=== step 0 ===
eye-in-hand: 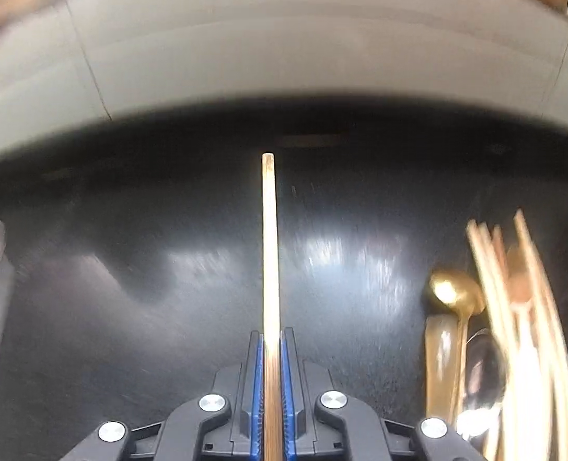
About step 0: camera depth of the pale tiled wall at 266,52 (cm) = 21.5
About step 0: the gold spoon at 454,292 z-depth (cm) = 17.6
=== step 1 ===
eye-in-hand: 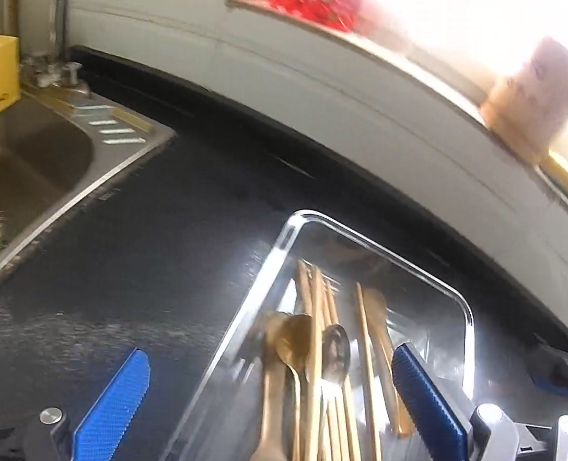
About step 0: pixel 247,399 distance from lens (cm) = 7.8
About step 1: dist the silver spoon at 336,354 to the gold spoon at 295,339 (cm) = 3.3
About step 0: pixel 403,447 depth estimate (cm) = 6.3
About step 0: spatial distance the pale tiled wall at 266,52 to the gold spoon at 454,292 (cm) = 21.1
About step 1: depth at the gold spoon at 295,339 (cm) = 22.2
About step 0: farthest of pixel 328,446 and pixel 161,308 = pixel 161,308
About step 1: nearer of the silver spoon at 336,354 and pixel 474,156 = silver spoon at 336,354
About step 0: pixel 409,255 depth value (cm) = 20.2
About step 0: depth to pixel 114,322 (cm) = 17.4
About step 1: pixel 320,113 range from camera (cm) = 36.0
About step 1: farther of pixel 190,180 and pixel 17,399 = pixel 190,180
